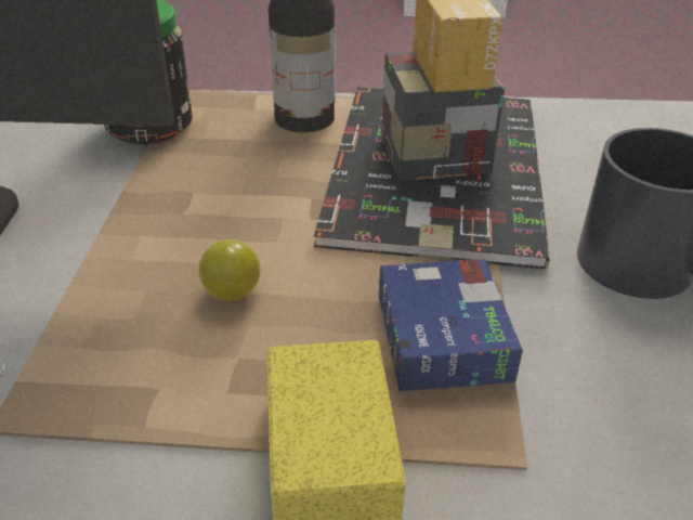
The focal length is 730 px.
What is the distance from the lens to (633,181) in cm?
44.9

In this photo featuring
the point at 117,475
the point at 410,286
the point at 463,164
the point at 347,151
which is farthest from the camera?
the point at 347,151

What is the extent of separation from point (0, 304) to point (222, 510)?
0.731 feet

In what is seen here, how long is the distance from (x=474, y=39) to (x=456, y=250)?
0.481ft

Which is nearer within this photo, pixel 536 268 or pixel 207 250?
pixel 207 250

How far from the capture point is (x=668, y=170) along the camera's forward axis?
1.678 ft

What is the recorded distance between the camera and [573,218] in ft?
1.845

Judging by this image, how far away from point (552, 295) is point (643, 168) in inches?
4.54

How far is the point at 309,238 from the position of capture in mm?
534

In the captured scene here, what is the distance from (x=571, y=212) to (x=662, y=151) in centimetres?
8.5

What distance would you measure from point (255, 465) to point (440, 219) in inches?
9.28

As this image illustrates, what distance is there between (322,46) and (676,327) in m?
0.351

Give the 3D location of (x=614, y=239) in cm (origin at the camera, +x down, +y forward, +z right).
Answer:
(-1.3, 47.8, 17.5)

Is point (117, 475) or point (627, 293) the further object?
point (627, 293)

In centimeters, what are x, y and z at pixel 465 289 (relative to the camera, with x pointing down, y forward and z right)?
(1.8, 45.0, 7.3)

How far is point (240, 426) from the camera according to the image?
40.2 centimetres

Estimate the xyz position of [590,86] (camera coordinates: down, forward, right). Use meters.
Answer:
(-0.651, 2.750, 0.915)

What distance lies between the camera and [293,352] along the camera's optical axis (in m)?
0.390

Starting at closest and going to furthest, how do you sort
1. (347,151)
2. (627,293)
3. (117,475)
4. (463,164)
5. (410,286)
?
(117,475) → (410,286) → (627,293) → (463,164) → (347,151)

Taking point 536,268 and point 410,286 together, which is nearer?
point 410,286

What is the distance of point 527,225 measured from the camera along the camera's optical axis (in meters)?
0.532

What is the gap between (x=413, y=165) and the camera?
0.568 m

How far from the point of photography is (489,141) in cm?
56.6
